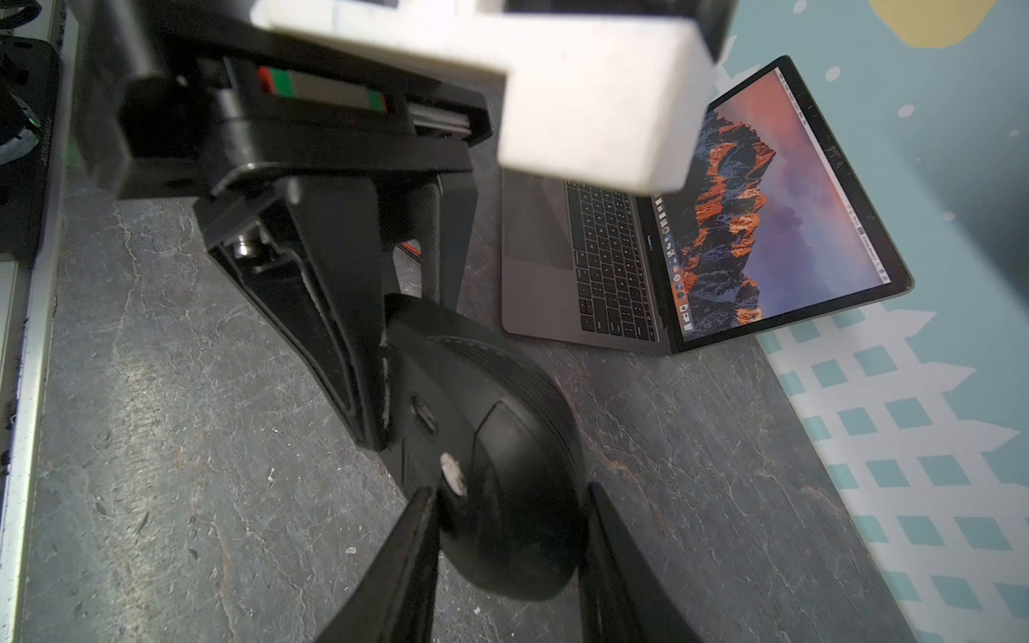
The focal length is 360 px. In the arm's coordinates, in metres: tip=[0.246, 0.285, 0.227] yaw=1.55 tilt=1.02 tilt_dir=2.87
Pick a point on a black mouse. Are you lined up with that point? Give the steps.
Black mouse: at (519, 423)
Going straight down, the gripper lands at: (508, 516)
Offset right in the image: about -0.008 m (as if seen from straight overhead; perspective puts the point's pixel right of the landing spot)
Offset up in the image: about 0.016 m
Image right, in the arm's axes = (cos(yaw), sin(yaw)) = (cos(1.55), sin(1.55)) = (0.021, 1.000)
Image up, in the arm's axes = (-sin(yaw), cos(yaw)) = (-1.000, 0.021)
Move = offset right * image right + offset up * image up = -0.008 * (0.021, 1.000) + 0.016 * (-1.000, 0.021) = (-0.016, -0.008) m
Goal = tip + move = (0.246, 0.285) + (-0.016, -0.008) = (0.230, 0.277) m
Length of the move = sqrt((-0.016)^2 + (-0.008)^2) = 0.018 m
Lined up (within 0.02 m)? 0.018 < 0.02, so yes
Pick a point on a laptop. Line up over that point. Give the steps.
Laptop: at (557, 251)
Going straight down, the gripper lands at: (508, 516)
Offset right in the image: about 0.146 m
Offset up in the image: about 0.273 m
Image right, in the arm's axes = (cos(yaw), sin(yaw)) = (cos(1.55), sin(1.55)) = (0.021, 1.000)
Image up, in the arm's axes = (-sin(yaw), cos(yaw)) = (-1.000, 0.021)
Move = offset right * image right + offset up * image up = 0.146 * (0.021, 1.000) + 0.273 * (-1.000, 0.021) = (-0.270, 0.152) m
Goal = tip + move = (0.246, 0.285) + (-0.270, 0.152) = (-0.024, 0.437) m
Length of the move = sqrt((-0.270)^2 + 0.152^2) = 0.310 m
Already lined up (within 0.02 m)? 0.310 >= 0.02, so no
